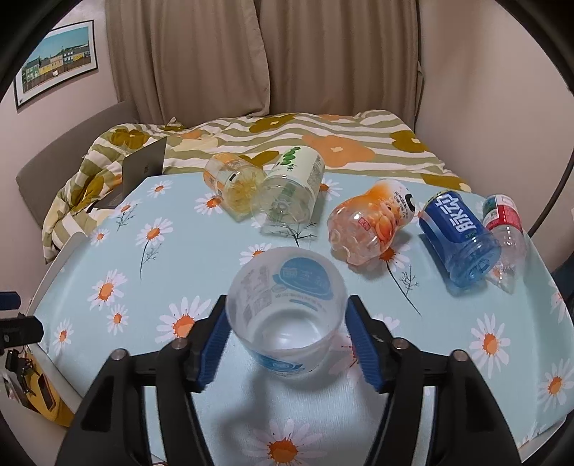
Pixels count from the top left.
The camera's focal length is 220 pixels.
- the laptop at (144, 165) depth (from camera): 27.0 inches.
- the blue bottle at (459, 237) depth (from camera): 6.1 inches.
- the orange bottle at (373, 222) depth (from camera): 6.6 inches.
- the green-labelled bottle at (292, 186) depth (from camera): 8.4 inches.
- the bed at (341, 143) depth (from camera): 33.1 inches.
- the orange-labelled bottle at (230, 179) depth (from camera): 9.2 inches.
